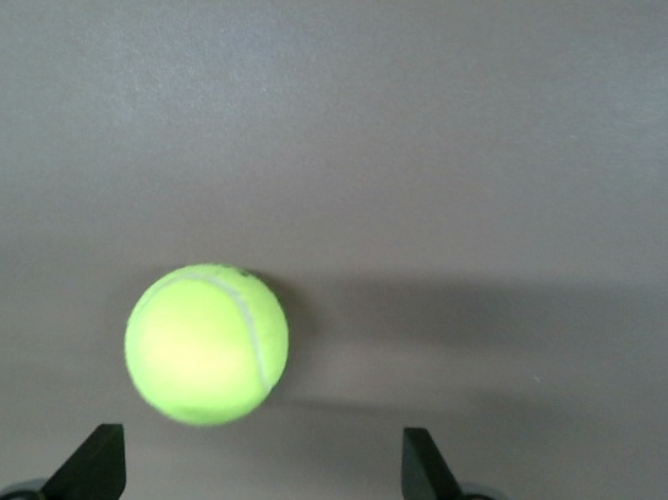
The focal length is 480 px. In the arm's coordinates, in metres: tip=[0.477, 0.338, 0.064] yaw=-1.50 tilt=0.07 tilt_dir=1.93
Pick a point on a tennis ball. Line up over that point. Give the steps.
Tennis ball: at (207, 329)
Spot straight below the gripper: (284, 369)
Error right in the image ~ -0.025 m
Error up in the image ~ 0.033 m
Image right, in the arm's axes = (cos(yaw), sin(yaw)) = (cos(-1.50), sin(-1.50)) = (0.071, -0.997)
Image up, in the arm's axes = (-sin(yaw), cos(yaw)) = (0.997, 0.071)
Move = error right * image right + error up * image up = -0.025 * (0.071, -0.997) + 0.033 * (0.997, 0.071) = (0.031, 0.027) m
New position = tip + move = (0.477, 0.338) + (0.031, 0.027) = (0.508, 0.365) m
Distance to move = sqrt(0.031**2 + 0.027**2) = 0.041 m
Lined up to begin with (within 0.02 m)? 0.041 >= 0.02, so no
